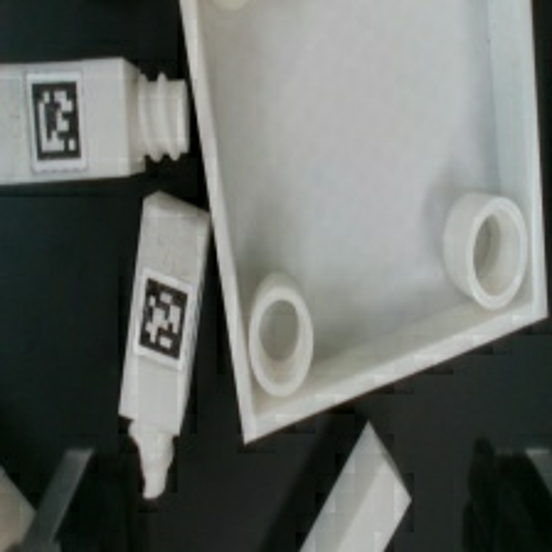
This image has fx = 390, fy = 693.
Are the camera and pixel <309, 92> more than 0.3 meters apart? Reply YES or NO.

NO.

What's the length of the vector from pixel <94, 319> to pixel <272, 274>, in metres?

0.100 meters.

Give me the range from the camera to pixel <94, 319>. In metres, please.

0.218 meters.

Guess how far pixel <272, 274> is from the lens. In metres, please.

0.219 meters.

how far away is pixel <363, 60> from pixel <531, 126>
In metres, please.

0.086 meters.

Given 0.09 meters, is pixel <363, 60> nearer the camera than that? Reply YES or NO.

NO.

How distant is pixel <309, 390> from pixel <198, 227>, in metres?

0.075 meters.

